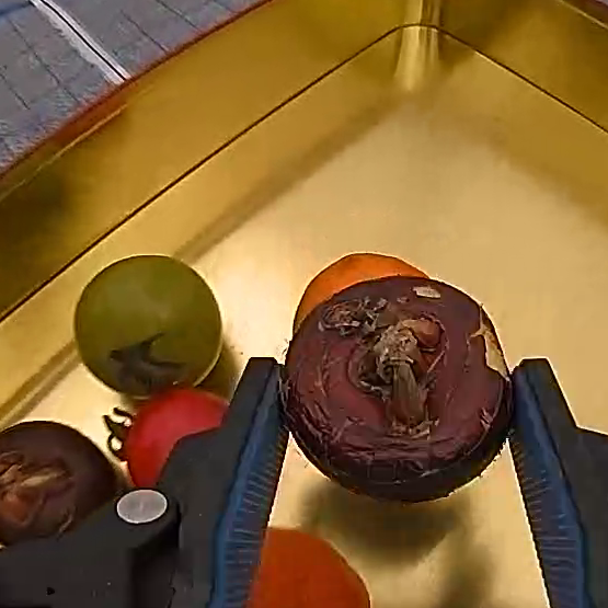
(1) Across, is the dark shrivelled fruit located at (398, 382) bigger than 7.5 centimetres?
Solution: No
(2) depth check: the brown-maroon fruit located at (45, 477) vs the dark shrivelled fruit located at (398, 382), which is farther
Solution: brown-maroon fruit
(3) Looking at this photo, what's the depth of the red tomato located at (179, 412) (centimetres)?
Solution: 14.0
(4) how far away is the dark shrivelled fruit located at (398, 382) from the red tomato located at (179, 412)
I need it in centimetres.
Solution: 6.6
